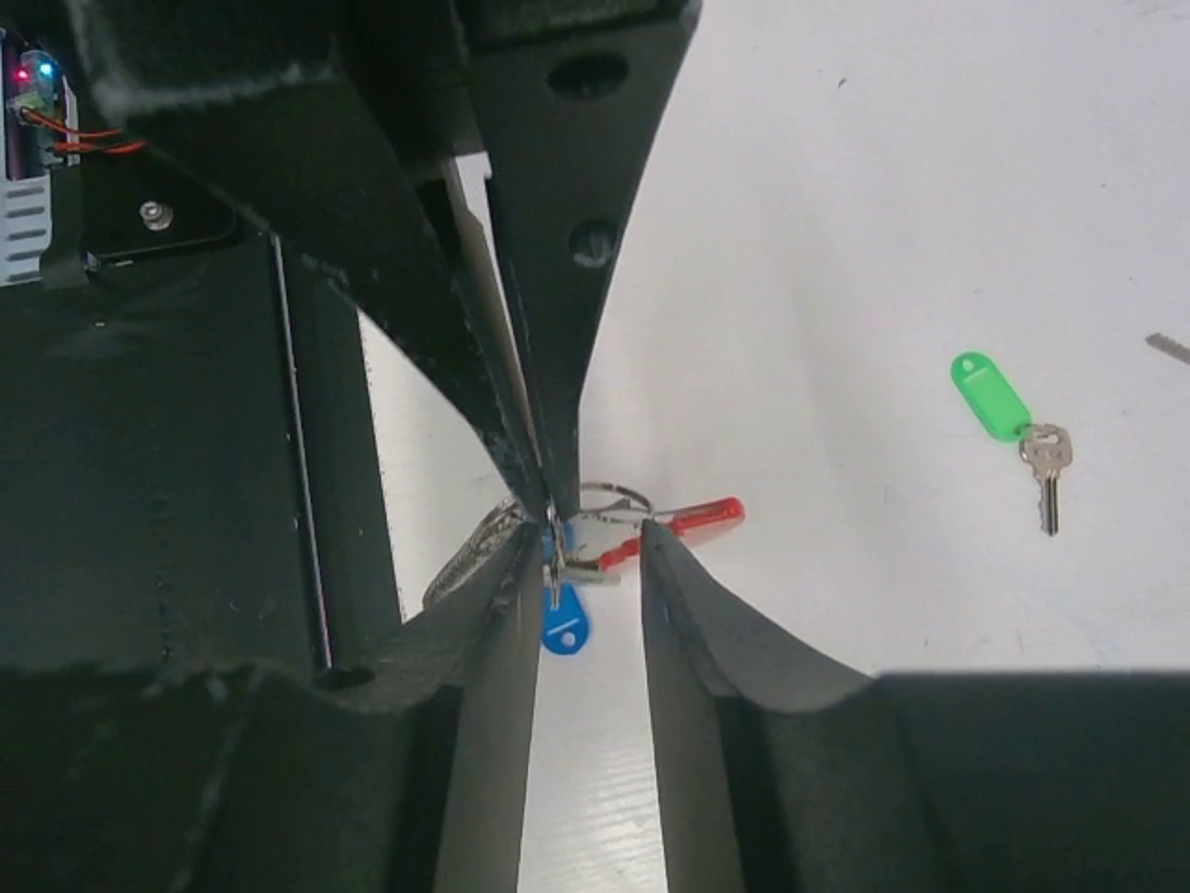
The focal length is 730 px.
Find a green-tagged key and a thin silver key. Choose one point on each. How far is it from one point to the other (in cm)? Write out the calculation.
Green-tagged key: at (980, 382), depth ≈ 34.7 cm
Thin silver key: at (1047, 451), depth ≈ 34.3 cm
Offset in the image plane ≈ 4.5 cm
Depth offset = 34.7 - 34.3 = 0.4 cm
Distance = √(offset in the image plane² + depth offset²) = √(4.5² + 0.4²) = 4.5 cm
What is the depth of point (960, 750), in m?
0.031
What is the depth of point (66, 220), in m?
0.340
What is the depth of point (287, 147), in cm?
7.4
